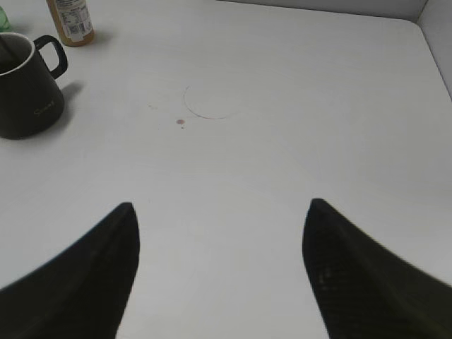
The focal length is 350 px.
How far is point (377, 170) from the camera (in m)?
0.401
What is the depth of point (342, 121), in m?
0.450
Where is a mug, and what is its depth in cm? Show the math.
Pixel: (28, 87)
Edges: (33, 41), (33, 135)
Apparent size = 135 - 41 = 94 px
True size ≈ 10.5 cm
Distance from the camera = focal length · true size / apparent size = 350 · 10.5 / 94 = 39.1 cm
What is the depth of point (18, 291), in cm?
6.9
